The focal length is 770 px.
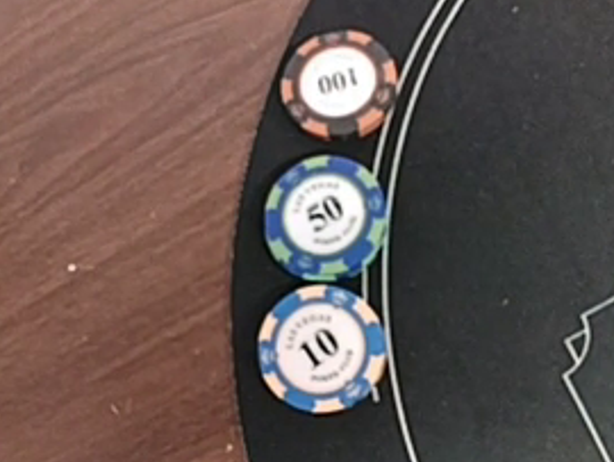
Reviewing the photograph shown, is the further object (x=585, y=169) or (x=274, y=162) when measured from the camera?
(x=274, y=162)

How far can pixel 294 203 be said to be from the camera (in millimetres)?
250

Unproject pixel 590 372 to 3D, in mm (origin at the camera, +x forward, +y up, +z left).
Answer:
(224, -44, -88)

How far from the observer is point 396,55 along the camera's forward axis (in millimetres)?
268

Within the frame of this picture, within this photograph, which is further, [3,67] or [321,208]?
[3,67]

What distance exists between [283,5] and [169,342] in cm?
13.4

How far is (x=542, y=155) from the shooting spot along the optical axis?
9.68 inches

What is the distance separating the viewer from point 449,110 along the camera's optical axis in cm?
25.8

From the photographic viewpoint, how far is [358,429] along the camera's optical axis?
0.776 feet

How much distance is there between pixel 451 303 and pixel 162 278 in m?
0.102

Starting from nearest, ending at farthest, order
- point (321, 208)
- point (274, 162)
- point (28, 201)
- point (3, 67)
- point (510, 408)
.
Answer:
point (510, 408) < point (321, 208) < point (274, 162) < point (28, 201) < point (3, 67)

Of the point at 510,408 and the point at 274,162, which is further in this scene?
the point at 274,162

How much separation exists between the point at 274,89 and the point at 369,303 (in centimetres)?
8.7

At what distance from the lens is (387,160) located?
0.258m

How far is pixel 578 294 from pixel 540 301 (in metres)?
0.013

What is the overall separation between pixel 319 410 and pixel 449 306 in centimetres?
5.3

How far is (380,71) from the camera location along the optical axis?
0.256 m

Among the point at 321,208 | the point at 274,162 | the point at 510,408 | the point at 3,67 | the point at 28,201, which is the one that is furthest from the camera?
the point at 3,67

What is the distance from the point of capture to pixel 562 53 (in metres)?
0.254

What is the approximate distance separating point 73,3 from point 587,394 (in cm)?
25.7

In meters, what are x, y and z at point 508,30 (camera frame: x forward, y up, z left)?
(0.261, 0.072, -0.071)

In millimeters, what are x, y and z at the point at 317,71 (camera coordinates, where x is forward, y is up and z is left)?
(261, 55, -3)

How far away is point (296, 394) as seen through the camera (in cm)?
23.4
